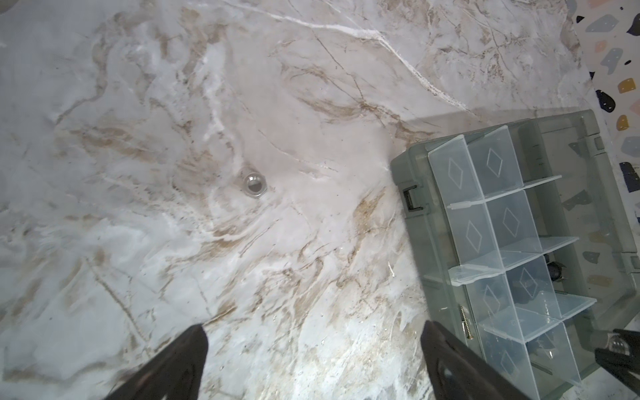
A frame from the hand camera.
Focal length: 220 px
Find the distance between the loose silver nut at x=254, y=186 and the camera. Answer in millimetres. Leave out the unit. 244
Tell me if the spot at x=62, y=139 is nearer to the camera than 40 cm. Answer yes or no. Yes
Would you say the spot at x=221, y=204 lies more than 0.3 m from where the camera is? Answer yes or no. No
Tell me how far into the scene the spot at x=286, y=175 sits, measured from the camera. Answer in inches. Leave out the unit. 10.0
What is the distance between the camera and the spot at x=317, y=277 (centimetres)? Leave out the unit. 25.1
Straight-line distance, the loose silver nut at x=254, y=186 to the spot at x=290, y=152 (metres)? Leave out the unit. 0.055
